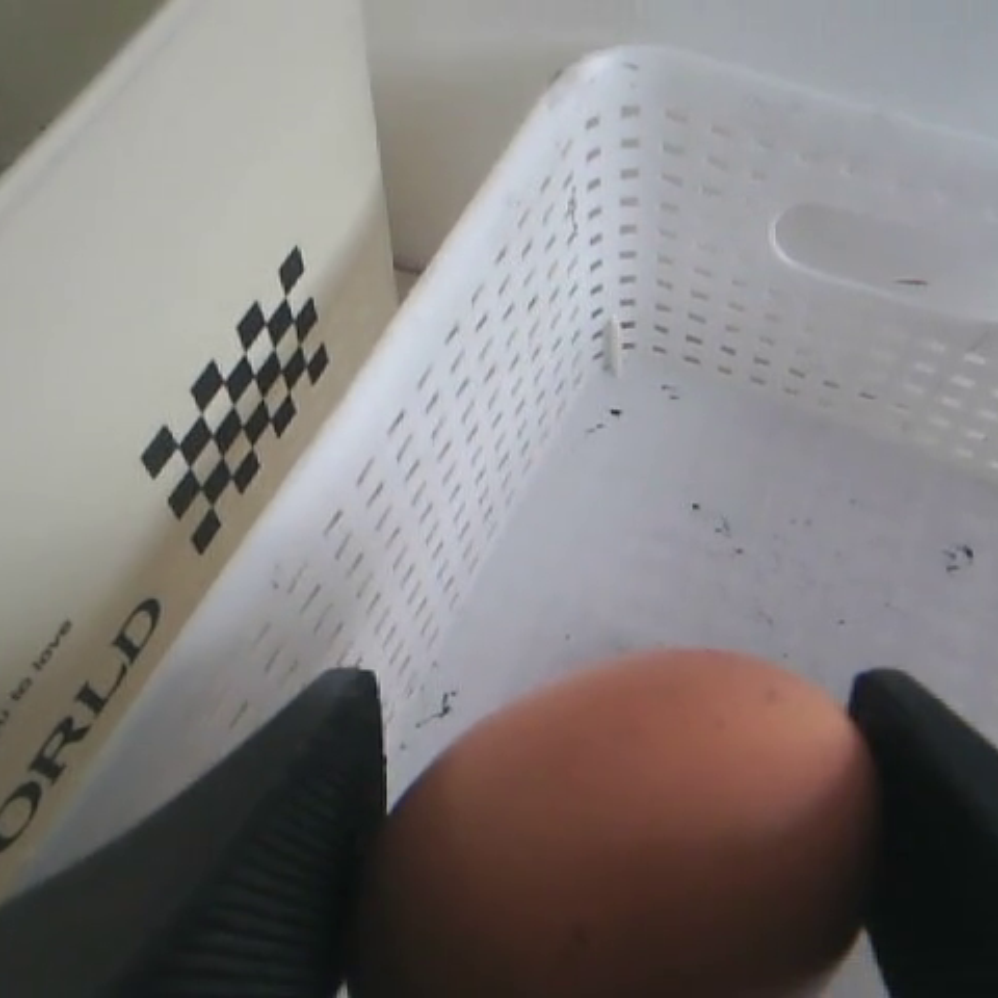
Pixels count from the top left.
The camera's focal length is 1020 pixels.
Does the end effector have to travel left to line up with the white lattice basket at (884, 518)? No.
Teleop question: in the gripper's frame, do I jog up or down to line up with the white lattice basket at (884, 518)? down
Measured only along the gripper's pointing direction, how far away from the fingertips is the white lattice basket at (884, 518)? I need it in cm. 12.1
